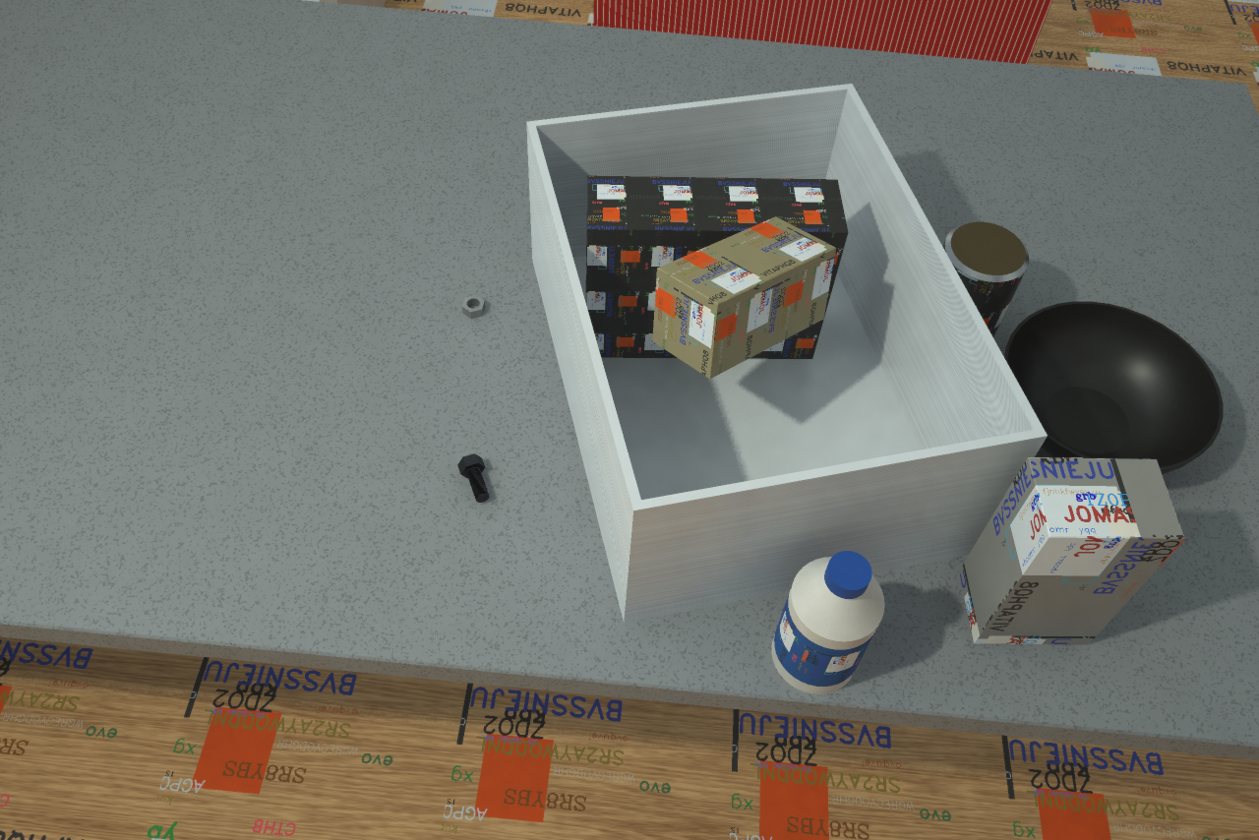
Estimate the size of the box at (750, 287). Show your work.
Real size: about 15.8 cm
Edges: (652, 340), (831, 245)
Size in the image = sqrt((831 - 652)^2 + (340 - 245)^2) = 203 px
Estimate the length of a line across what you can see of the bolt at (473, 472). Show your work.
Real size: about 4.2 cm
Edges: (467, 455), (483, 501)
Size in the image = sqrt((483 - 467)^2 + (501 - 455)^2) = 49 px
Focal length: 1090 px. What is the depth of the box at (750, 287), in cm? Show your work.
Distance from the camera = focal length * real size / size in the image = 1090 * 15.8 / 203 = 84.8 cm
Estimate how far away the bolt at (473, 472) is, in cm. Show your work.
Distance from the camera = focal length * real size / size in the image = 1090 * 4.2 / 49 = 93.4 cm
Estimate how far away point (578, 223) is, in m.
1.05
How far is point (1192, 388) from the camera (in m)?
0.97
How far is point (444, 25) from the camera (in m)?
1.30
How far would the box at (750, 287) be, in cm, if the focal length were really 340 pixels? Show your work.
Distance from the camera = focal length * real size / size in the image = 340 * 15.8 / 203 = 26.5 cm
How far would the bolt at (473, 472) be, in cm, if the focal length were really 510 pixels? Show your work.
Distance from the camera = focal length * real size / size in the image = 510 * 4.2 / 49 = 43.7 cm
